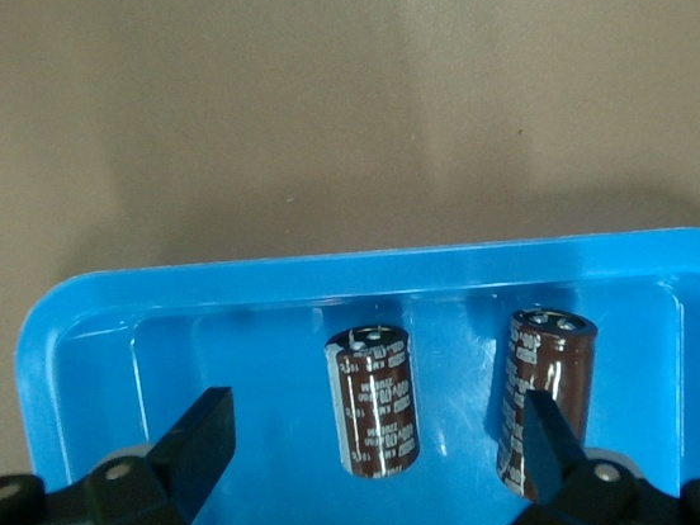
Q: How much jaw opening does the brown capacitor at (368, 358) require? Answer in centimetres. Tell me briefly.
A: Roughly 2.8 centimetres.
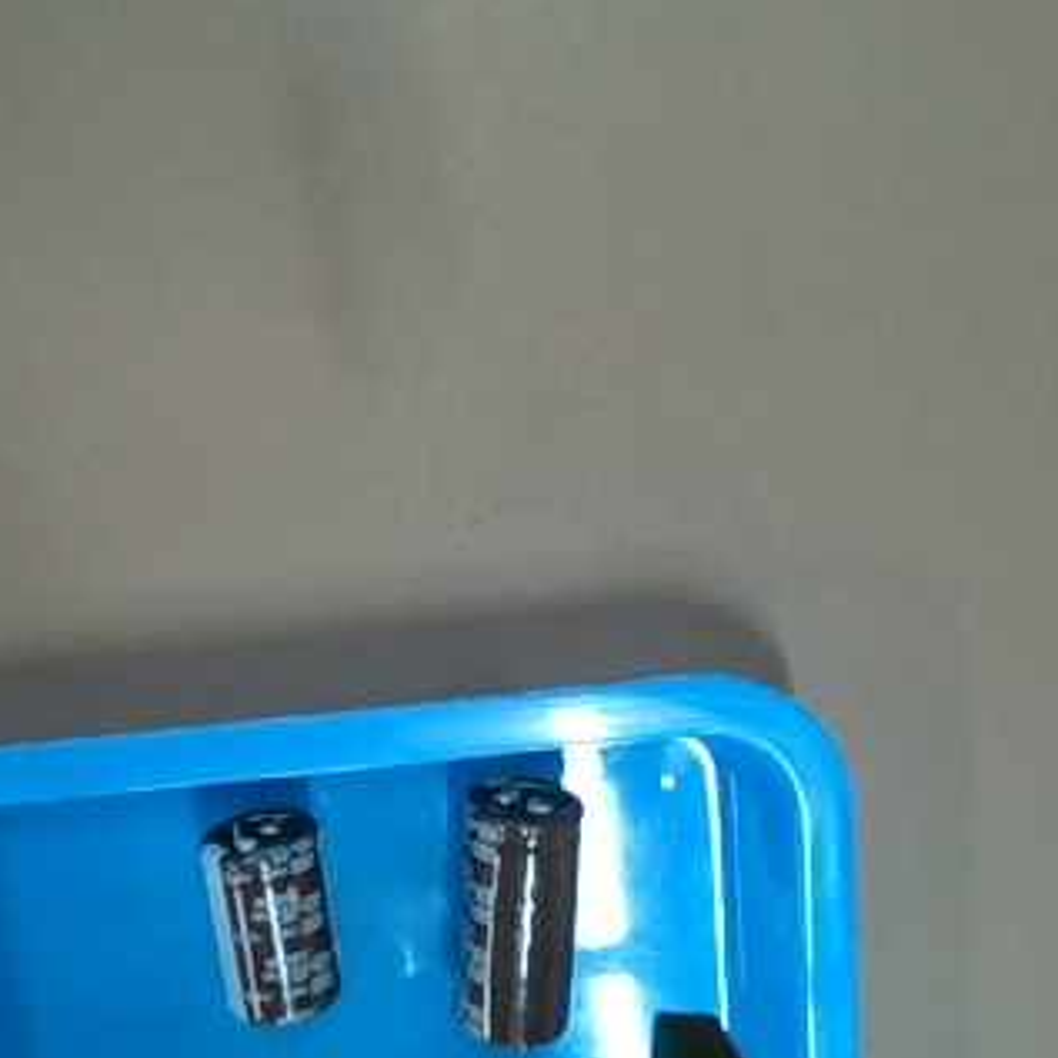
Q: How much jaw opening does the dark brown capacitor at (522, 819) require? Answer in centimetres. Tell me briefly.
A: Roughly 2.6 centimetres.
